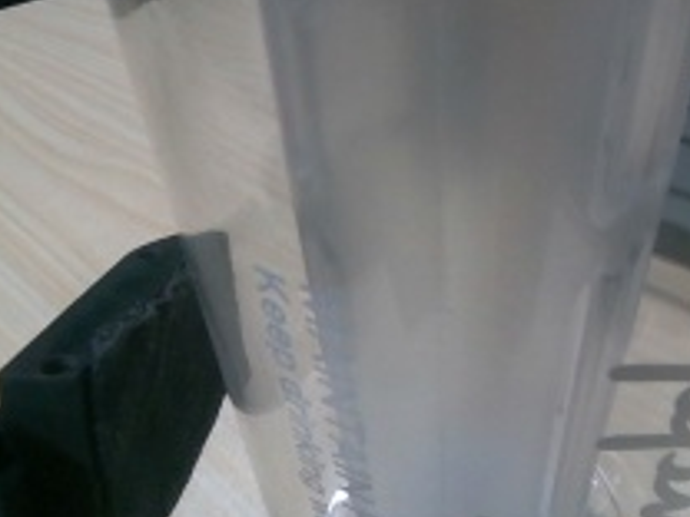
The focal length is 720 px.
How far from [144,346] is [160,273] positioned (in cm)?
1.0

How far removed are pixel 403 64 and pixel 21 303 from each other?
0.22m

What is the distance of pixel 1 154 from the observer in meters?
0.31

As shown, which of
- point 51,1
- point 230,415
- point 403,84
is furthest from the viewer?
point 51,1

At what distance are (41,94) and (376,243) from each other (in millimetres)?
338

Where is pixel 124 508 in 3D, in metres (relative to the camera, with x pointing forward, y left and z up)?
(0.067, 0.019, -0.022)

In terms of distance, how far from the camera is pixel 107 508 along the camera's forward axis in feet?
0.21

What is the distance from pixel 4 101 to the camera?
348mm

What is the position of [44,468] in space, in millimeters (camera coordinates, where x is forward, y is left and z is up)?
(64, 25, -18)

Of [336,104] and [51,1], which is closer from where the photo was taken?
[336,104]

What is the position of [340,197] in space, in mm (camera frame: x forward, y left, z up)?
(55, 0, 5)

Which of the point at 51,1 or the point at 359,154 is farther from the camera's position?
the point at 51,1

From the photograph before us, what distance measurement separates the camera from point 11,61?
385 mm

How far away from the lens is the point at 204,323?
8.4 cm

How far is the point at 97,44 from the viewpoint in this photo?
398 millimetres

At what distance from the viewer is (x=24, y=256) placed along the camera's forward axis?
9.97 inches

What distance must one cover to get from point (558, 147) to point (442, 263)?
0.01 meters

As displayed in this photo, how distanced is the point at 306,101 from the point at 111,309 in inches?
1.32

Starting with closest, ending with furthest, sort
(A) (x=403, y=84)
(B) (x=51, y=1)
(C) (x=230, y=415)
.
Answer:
(A) (x=403, y=84) → (C) (x=230, y=415) → (B) (x=51, y=1)

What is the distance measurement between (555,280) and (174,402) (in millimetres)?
43

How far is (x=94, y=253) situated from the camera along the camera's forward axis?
0.824 ft

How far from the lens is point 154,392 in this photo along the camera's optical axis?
7.4 centimetres
